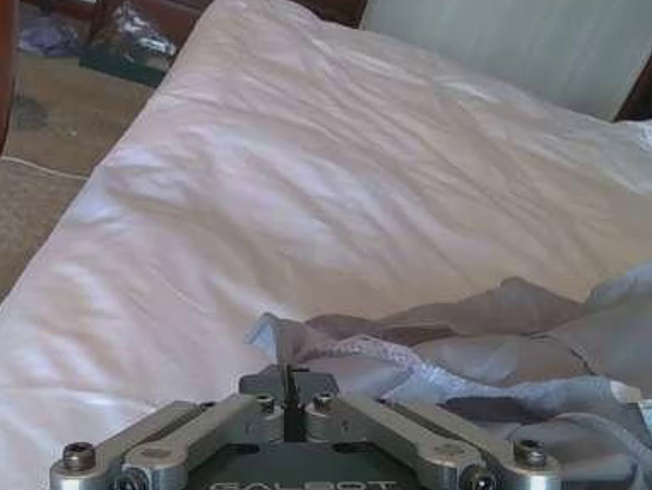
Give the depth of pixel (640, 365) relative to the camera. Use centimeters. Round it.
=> 44 centimeters
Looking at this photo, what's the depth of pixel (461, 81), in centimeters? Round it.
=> 149 centimeters
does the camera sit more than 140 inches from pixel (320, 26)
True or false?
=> false
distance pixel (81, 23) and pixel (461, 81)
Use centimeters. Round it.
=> 255 centimeters
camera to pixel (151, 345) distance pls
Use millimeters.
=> 353 millimeters
